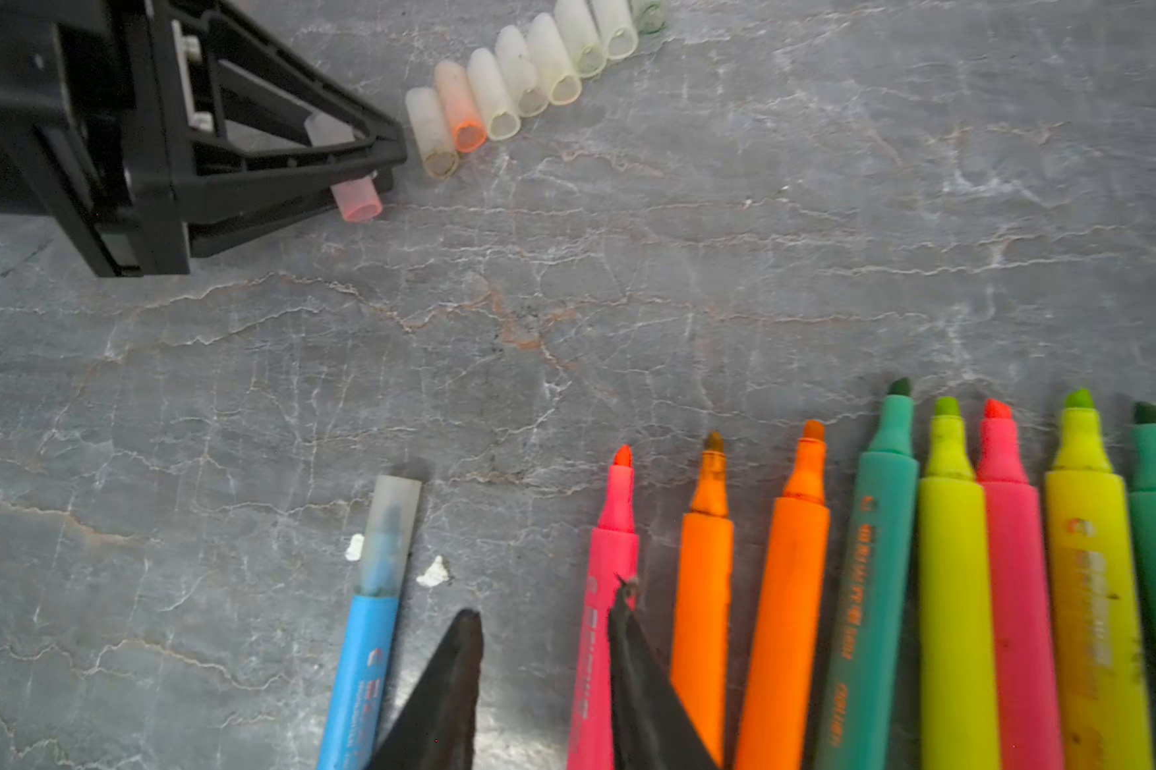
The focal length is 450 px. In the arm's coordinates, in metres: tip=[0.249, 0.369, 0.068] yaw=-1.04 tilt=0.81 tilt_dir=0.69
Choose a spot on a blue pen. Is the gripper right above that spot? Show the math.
Blue pen: pixel (393, 508)
Spot straight below the gripper: (561, 602)
Gap right in the image ≈ -0.055 m
Gap up in the image ≈ 0.028 m
Image right, in the arm's axes = (cos(yaw), sin(yaw)) = (cos(-1.04), sin(-1.04)) = (0.506, -0.862)
Image up, in the arm's axes = (-sin(yaw), cos(yaw)) = (0.862, 0.506)
Move = gap right * image right + gap up * image up = -0.055 * (0.506, -0.862) + 0.028 * (0.862, 0.506) = (-0.004, 0.062) m
Target = tip + move = (0.249, 0.369) + (-0.004, 0.062) = (0.245, 0.431) m
Length of the move = sqrt((-0.004)^2 + 0.062^2) = 0.062 m
Lined up (within 0.02 m)? 0.062 >= 0.02, so no
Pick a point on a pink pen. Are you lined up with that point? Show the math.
Pink pen: pixel (1017, 561)
Spot straight below the gripper: (561, 602)
Gap right in the image ≈ 0.129 m
Gap up in the image ≈ 0.012 m
Image right, in the arm's axes = (cos(yaw), sin(yaw)) = (cos(-1.04), sin(-1.04)) = (0.506, -0.862)
Image up, in the arm's axes = (-sin(yaw), cos(yaw)) = (0.862, 0.506)
Move = gap right * image right + gap up * image up = 0.129 * (0.506, -0.862) + 0.012 * (0.862, 0.506) = (0.076, -0.105) m
Target = tip + move = (0.249, 0.369) + (0.076, -0.105) = (0.325, 0.264) m
Length of the move = sqrt(0.076^2 + (-0.105)^2) = 0.130 m
Lined up (within 0.02 m)? 0.130 >= 0.02, so no
